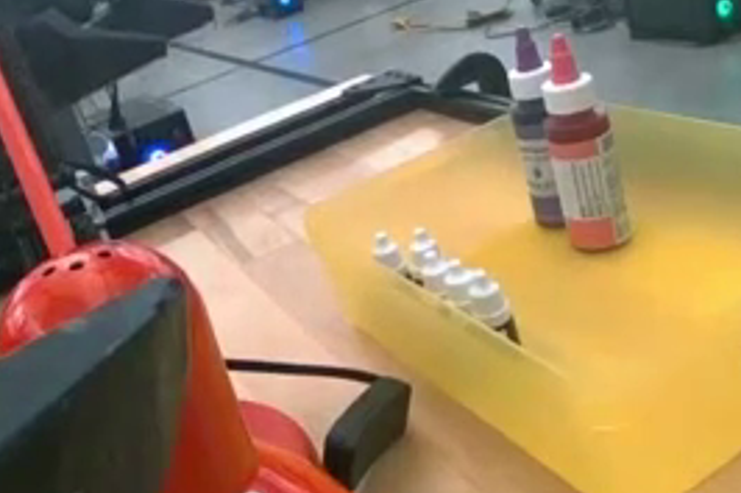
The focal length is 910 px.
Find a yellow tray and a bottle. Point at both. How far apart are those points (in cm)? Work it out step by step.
Yellow tray: at (619, 396), depth ≈ 29.7 cm
Bottle: at (580, 143), depth ≈ 48.2 cm
Gap across the image ≈ 9.7 cm
Depth gap = 48.2 − 29.7 = 18.5 cm
Total distance = √(gap across the image² + depth gap²) = √(9.7² + 18.5²) = 20.9 cm
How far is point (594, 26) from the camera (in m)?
3.865
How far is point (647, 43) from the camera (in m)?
3.521
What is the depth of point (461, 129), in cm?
76.0
